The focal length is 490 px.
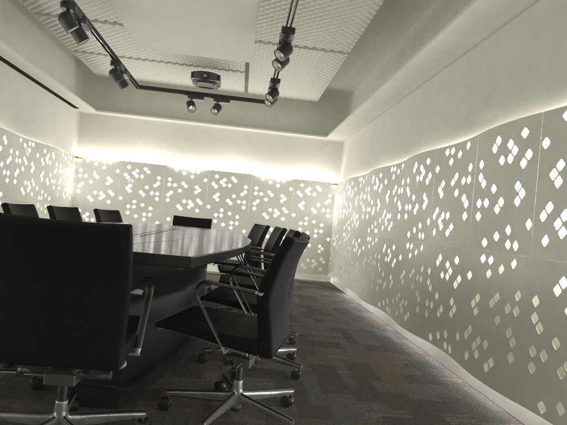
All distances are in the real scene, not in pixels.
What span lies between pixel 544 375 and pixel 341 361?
1.21 m

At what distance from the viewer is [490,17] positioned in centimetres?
267

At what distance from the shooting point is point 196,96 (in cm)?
526

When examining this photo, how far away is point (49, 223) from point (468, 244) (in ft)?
7.23

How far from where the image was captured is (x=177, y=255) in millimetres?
1690

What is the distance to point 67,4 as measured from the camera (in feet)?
10.2

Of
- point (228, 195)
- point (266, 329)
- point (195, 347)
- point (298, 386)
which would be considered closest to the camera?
point (266, 329)

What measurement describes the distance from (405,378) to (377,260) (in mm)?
1874

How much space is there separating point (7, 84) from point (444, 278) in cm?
432

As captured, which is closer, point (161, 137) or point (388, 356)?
point (388, 356)

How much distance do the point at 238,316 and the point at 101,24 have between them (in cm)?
372

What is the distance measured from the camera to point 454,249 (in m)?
2.91

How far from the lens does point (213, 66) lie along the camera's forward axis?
5.60 meters

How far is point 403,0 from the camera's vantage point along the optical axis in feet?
13.0

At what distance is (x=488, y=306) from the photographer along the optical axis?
250cm

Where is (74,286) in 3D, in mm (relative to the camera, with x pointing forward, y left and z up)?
(1467, 625, -223)

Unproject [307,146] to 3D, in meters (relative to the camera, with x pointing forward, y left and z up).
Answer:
(7.05, -0.34, 0.95)

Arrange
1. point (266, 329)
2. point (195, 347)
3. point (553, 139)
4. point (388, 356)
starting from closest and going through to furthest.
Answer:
1. point (266, 329)
2. point (553, 139)
3. point (195, 347)
4. point (388, 356)

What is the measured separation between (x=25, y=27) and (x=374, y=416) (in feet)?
16.2

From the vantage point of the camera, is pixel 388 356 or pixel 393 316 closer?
pixel 388 356

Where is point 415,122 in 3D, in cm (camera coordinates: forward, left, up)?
(409, -110, 75)

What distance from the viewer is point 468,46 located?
3.10 meters
